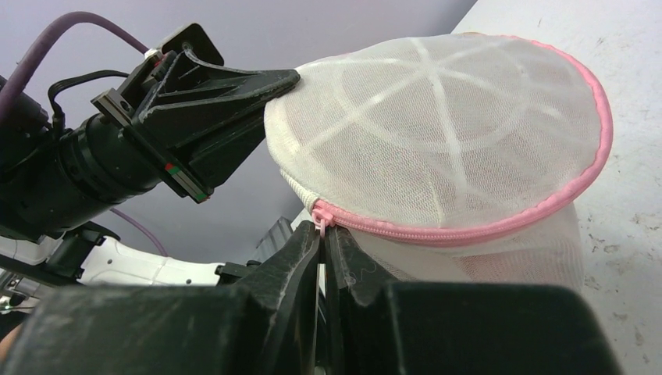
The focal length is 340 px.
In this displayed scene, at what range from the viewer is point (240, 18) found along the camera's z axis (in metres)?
0.57

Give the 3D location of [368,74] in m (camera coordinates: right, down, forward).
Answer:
(0.020, -0.056, 0.168)

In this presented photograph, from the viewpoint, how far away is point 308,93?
0.552ft

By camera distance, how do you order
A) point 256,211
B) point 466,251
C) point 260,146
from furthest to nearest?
point 256,211, point 260,146, point 466,251

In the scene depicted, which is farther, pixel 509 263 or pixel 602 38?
pixel 602 38

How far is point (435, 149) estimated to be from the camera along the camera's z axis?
0.14 meters

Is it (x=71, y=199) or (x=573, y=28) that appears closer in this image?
(x=71, y=199)

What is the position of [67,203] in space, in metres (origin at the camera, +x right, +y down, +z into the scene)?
(-0.171, 0.011, 0.219)

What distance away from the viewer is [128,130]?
179 mm

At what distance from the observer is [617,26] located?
0.39 meters

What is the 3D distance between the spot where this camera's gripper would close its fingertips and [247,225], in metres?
0.61

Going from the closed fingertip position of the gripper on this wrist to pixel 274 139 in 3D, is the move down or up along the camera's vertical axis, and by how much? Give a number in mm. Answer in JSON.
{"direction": "up", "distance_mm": 40}

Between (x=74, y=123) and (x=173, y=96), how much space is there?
1.630 feet

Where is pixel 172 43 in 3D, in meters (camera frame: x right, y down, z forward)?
(-0.123, -0.113, 0.265)

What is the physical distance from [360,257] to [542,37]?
53.0 cm

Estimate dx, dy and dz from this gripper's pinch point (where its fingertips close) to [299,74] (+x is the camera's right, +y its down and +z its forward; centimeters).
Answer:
(-1.2, -7.6, 2.6)

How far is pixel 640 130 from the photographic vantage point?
0.31 metres

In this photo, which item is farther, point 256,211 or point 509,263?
point 256,211

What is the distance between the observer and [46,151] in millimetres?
211

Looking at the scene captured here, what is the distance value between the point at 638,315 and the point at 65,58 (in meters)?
0.75

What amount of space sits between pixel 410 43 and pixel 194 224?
621 mm

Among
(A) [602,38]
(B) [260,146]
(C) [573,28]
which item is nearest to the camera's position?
(A) [602,38]

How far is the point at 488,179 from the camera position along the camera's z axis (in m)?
0.13

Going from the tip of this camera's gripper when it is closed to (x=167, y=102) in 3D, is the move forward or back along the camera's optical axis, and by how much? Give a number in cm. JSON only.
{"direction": "forward", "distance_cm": 3.8}

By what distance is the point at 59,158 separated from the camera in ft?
0.69
